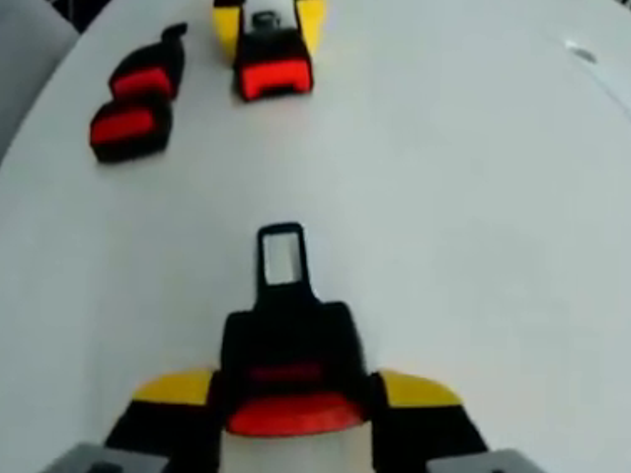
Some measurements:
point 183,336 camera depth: 14.2 centimetres
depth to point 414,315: 14.6 centimetres
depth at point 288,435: 10.5 centimetres
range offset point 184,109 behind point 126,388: 9.8 centimetres
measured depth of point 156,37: 30.3 centimetres
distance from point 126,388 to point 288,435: 7.7 centimetres
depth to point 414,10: 31.4 centimetres
